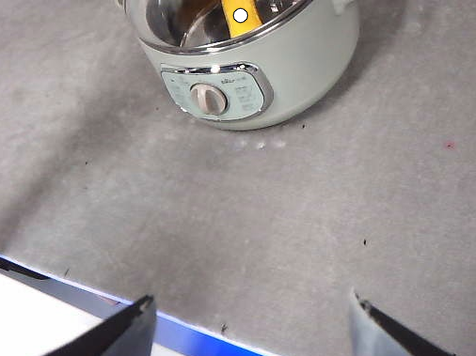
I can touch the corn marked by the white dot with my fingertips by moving 0.021 metres left, 0.118 metres up and 0.427 metres forward.
